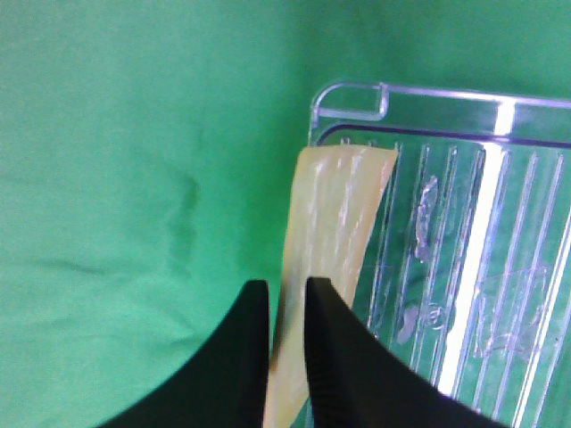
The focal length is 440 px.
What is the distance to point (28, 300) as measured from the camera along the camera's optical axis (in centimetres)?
19.6

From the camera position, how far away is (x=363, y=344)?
0.08 m

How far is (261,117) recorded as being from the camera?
6.91 inches

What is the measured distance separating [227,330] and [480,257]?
0.459 ft

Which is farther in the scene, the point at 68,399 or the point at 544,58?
the point at 68,399

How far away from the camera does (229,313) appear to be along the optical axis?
3.82 inches

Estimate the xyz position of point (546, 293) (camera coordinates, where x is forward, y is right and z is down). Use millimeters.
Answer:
(196, 116, 44)

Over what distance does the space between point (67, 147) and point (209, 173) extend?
5.7 cm

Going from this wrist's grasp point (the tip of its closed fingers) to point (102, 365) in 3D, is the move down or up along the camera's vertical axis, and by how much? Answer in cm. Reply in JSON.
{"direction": "down", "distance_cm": 4.7}

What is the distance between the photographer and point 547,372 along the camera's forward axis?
0.676 ft

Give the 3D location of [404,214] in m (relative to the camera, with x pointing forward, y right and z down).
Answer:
(0.186, 0.051, 0.009)

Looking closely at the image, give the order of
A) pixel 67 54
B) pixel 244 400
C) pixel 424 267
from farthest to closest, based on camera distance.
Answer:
pixel 424 267 > pixel 67 54 > pixel 244 400

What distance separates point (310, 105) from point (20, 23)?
11.3 centimetres

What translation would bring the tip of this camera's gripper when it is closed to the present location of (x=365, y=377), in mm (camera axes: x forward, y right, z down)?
(-48, 13, -2)

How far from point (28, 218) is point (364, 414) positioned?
0.566 feet

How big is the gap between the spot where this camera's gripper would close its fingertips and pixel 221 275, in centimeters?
7.8

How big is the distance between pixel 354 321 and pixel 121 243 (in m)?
0.13

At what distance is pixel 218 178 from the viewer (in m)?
0.18

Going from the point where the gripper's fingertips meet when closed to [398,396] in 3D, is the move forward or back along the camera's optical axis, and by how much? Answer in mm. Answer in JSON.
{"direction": "back", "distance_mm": 54}

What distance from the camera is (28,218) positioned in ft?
0.61

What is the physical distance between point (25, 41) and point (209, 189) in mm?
88

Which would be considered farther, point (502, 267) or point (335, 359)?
point (502, 267)

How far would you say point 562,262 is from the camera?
0.630ft

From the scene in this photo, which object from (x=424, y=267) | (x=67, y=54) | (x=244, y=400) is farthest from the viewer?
(x=424, y=267)

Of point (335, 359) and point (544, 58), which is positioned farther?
point (544, 58)

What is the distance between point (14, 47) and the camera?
0.17 metres

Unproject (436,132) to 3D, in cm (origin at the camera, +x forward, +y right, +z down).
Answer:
(17.7, 6.1, -2.5)
